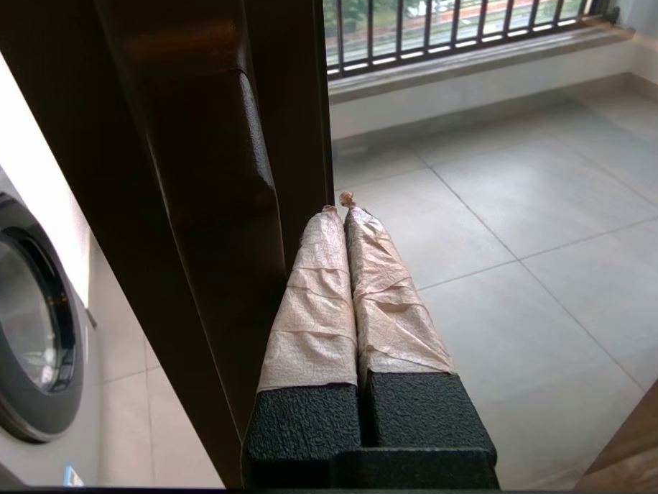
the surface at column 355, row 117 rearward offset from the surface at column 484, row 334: 48 centimeters
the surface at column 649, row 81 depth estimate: 227 centimeters
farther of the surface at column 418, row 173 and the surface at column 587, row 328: the surface at column 418, row 173
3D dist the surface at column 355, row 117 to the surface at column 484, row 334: 95 centimeters
